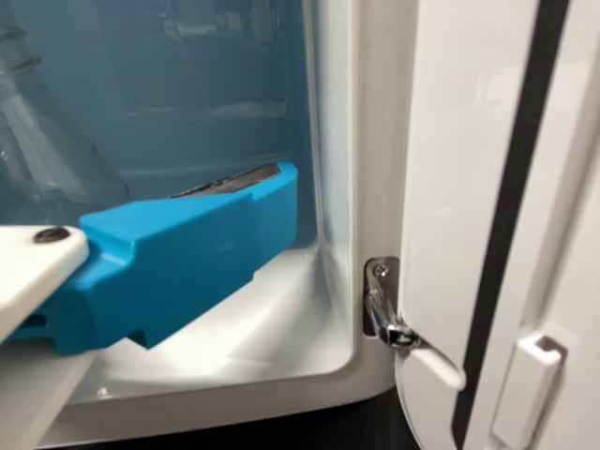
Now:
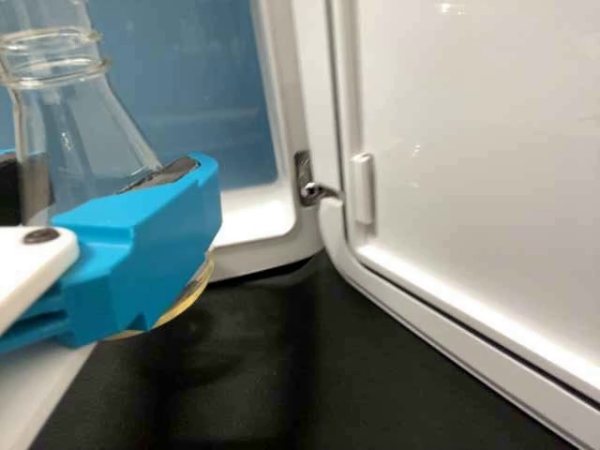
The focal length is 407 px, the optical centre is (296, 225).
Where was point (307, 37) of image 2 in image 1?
[446, 73]
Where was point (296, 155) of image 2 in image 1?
[372, 259]
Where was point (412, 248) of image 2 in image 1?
out of view
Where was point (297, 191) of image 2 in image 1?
[360, 311]
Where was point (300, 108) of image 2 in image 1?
[391, 191]
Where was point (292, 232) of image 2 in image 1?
[345, 369]
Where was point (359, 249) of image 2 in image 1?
out of view
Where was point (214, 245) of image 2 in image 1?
[215, 380]
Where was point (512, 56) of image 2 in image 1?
out of view
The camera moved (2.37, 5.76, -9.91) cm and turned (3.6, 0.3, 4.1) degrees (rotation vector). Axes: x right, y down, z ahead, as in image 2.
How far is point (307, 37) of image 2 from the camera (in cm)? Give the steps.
Match in image 1: (446, 73)
Lens distortion: small
With the camera's turn undone = (446, 73) rotated by (-3.6, -0.3, -4.1) degrees = (430, 92)
Disparity in x = 430 − 307 = 123 px
Pixels from centre = 430 − 296 = 134 px
Depth = (focal length × move right − pixels from centre × move ahead) ÷ disparity = (407 × 2.37 − 134 × (-9.91)) ÷ 123 = (964.59 − (-1327.94)) ÷ 123 = 2292.53 ÷ 123 = 18.6 cm
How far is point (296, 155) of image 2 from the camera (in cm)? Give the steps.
Match in image 1: (372, 259)
Lens distortion: small
With the camera's turn undone = (372, 259) rotated by (-3.6, -0.3, -4.1) degrees = (373, 279)
Disparity in y = 279 − 155 = 124 px
Pixels from centre = 279 − 225 = 54 px
Depth = (focal length × move down − pixels from centre × move ahead) ÷ disparity = (407 × 5.76 − 54 × (-9.91)) ÷ 124 = (2344.32 − (-535.14)) ÷ 124 = 2879.46 ÷ 124 = 23.2 cm
